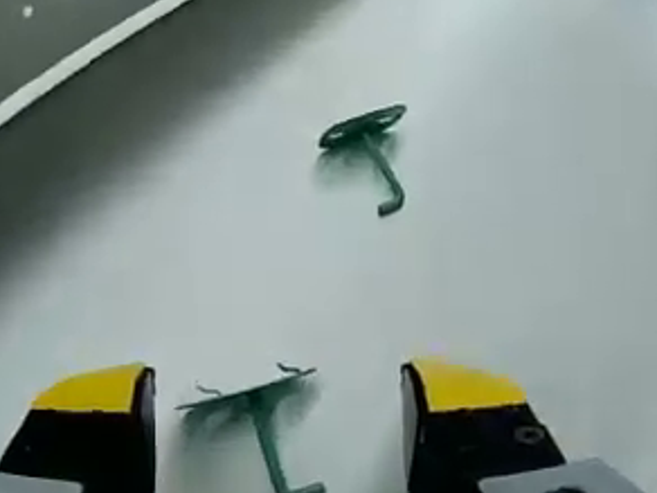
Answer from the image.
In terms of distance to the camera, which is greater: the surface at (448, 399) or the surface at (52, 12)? The surface at (52, 12).
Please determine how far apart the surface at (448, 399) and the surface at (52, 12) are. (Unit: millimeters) 241 mm.
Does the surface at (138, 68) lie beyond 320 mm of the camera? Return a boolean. False
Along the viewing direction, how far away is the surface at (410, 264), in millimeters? 192 mm.
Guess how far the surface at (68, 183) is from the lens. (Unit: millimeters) 190 mm.
